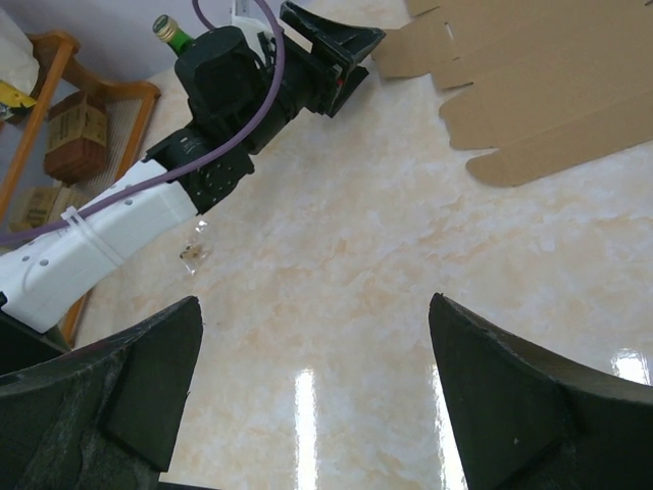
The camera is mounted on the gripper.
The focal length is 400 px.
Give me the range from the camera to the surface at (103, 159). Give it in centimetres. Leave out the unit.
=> 74.3
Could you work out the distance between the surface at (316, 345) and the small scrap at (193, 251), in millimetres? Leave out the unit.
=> 254
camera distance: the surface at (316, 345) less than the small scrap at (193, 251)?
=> yes
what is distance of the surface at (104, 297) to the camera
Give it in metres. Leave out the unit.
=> 0.665
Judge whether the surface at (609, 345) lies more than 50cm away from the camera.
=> no
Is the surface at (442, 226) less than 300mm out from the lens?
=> no
